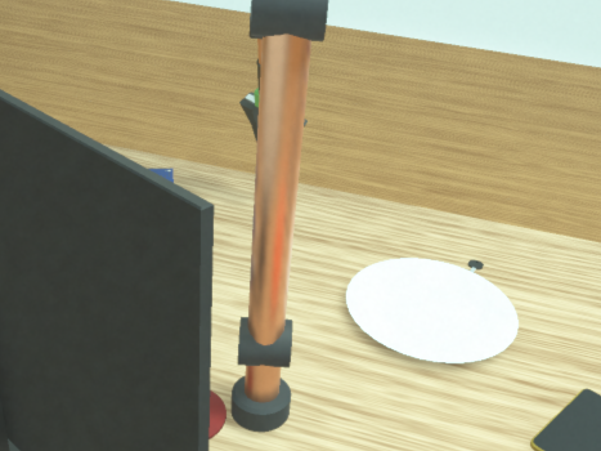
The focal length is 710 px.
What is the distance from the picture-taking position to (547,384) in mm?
912

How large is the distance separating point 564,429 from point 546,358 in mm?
139

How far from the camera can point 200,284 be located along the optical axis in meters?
0.340

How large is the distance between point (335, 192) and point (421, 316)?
38.8cm

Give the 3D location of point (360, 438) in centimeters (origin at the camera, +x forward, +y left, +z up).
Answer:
(80.7, -6.9, -24.3)

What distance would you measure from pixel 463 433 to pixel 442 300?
0.847 ft

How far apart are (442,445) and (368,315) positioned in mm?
232

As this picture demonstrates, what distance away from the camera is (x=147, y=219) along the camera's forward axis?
1.155ft

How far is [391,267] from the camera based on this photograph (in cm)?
110.0

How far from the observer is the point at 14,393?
1.864 feet

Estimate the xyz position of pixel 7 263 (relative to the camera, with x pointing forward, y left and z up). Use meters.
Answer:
(0.489, 0.202, -0.026)

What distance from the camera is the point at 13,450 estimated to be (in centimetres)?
74.3

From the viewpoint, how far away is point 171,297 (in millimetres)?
361

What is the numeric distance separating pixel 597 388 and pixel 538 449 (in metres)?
0.163

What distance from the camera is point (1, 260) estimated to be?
1.619ft

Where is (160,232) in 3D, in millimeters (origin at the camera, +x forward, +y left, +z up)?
(348, 69, -4)

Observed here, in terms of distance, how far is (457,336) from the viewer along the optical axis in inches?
38.44
